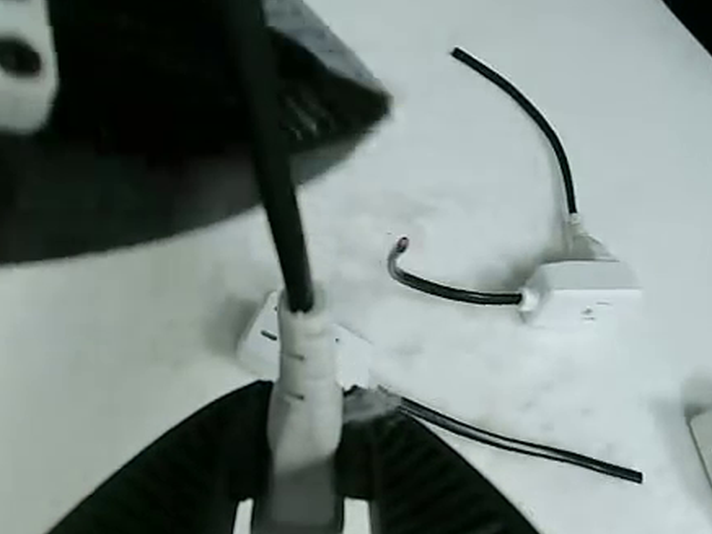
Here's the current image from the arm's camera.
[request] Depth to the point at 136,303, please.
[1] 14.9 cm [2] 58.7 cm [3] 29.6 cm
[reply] [3]
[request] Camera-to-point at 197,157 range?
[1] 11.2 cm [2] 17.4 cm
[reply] [1]
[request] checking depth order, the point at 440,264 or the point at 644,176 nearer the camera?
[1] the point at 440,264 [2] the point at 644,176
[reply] [1]
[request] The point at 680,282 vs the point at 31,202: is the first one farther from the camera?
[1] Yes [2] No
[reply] [1]
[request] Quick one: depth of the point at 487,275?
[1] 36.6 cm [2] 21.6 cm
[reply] [1]
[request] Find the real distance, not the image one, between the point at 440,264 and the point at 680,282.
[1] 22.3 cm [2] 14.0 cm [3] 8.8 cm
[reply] [2]
